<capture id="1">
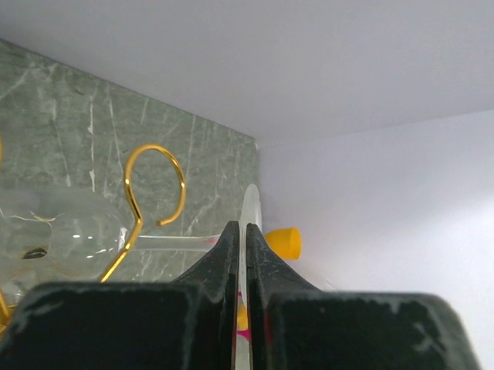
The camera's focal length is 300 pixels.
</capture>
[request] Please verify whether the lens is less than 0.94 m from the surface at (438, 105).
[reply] yes
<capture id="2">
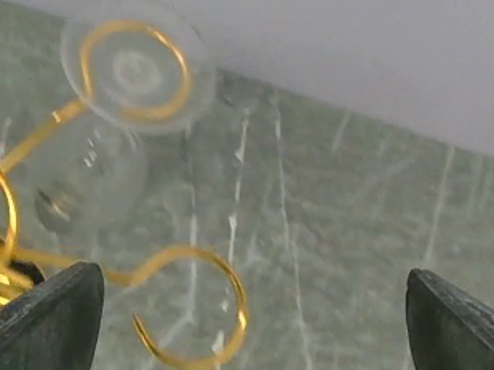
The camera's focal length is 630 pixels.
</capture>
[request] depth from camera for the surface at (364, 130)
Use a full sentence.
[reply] From the viewpoint of this photo, the surface at (364, 130) is 0.715 m away.
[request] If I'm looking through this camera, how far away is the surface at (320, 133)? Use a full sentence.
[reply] In this image, the depth of the surface at (320, 133) is roughly 0.688 m.
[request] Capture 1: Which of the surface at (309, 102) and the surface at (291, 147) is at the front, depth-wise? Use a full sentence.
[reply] For the surface at (309, 102) versus the surface at (291, 147), closer to the camera is the surface at (309, 102).
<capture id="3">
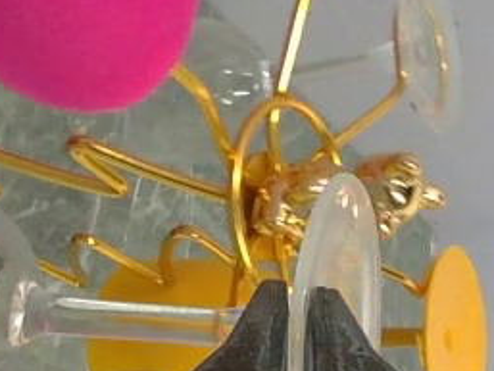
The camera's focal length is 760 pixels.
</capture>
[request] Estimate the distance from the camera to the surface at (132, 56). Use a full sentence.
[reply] From the lens, the surface at (132, 56) is about 0.155 m away.
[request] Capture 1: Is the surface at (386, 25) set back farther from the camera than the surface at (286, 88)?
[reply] no
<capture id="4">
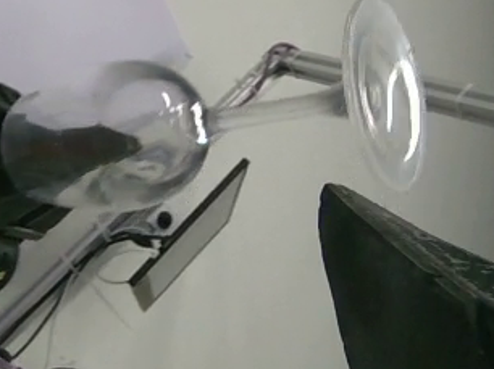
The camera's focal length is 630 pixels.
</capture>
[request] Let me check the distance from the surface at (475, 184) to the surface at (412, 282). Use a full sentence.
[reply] Taking depth into account, the surface at (475, 184) and the surface at (412, 282) are 1.950 m apart.
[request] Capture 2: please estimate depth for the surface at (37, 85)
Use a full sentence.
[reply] The estimated depth of the surface at (37, 85) from the camera is 0.579 m.
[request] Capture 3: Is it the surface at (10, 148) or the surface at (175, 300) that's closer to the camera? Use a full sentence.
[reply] Out of the surface at (10, 148) and the surface at (175, 300), closest to the camera is the surface at (175, 300).
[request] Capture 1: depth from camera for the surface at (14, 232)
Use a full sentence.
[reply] The depth of the surface at (14, 232) is 0.372 m.
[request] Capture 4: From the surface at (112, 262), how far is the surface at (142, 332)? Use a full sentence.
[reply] In the real scene, the surface at (112, 262) and the surface at (142, 332) are separated by 0.293 m, point to point.
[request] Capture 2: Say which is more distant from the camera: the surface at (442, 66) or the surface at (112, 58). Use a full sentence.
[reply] Given the surface at (442, 66) and the surface at (112, 58), the farther one from the lens is the surface at (442, 66).
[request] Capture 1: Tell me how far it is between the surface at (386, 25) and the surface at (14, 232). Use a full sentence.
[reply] The surface at (14, 232) lies at a distance from the surface at (386, 25) of about 0.544 m.
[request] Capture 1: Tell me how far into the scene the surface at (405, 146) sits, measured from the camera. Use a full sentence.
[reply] From the lens, the surface at (405, 146) is about 0.839 m away.
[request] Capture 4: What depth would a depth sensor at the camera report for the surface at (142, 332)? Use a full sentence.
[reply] The image puts the surface at (142, 332) at a depth of 1.136 m.
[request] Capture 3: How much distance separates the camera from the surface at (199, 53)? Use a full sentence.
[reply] The range from the camera to the surface at (199, 53) is 0.335 m.
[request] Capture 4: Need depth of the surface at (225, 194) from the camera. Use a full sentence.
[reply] From the look of it, the surface at (225, 194) is 0.805 m from the camera.
